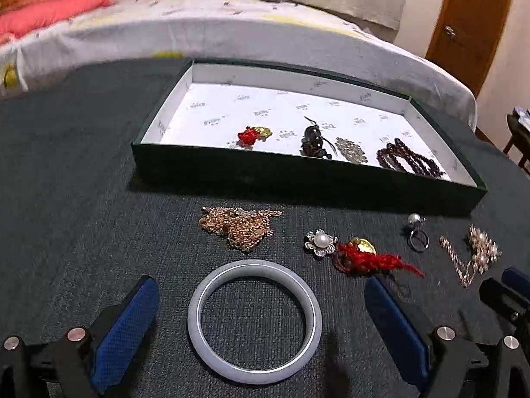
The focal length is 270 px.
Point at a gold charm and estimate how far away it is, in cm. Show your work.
Pixel: (244, 228)
Edges: (201, 227), (273, 232)
Size in the image = √((273 − 201)² + (232 − 227)²) = 72 px
Physical size ≈ 4.6 cm
Depth = focal length × physical size / size in the image = 270 × 4.6 / 72 = 17.2 cm
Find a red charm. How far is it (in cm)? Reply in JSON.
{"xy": [349, 259], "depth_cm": 15.8}
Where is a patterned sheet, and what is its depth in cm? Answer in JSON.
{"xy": [201, 26], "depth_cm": 46.8}
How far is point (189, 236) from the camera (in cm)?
16.2
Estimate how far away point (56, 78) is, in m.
0.47
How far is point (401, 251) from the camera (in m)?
0.18
